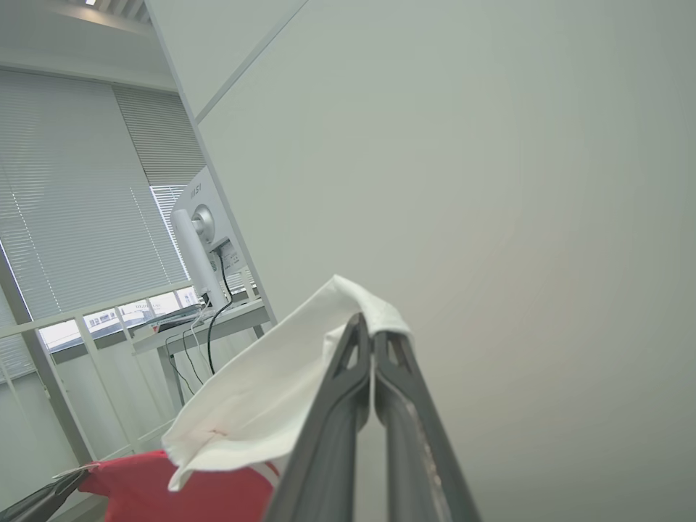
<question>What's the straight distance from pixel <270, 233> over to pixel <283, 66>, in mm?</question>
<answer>Looks like 333 millimeters.</answer>
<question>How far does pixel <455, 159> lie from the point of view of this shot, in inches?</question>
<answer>It's 21.7 inches away.</answer>
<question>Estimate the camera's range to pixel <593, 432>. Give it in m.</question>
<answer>Depth: 0.524 meters.</answer>
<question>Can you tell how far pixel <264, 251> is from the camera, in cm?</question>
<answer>Around 83.0 centimeters.</answer>
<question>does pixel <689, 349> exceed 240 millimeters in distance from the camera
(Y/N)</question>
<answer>Y</answer>
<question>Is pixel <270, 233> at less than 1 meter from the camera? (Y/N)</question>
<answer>Y</answer>
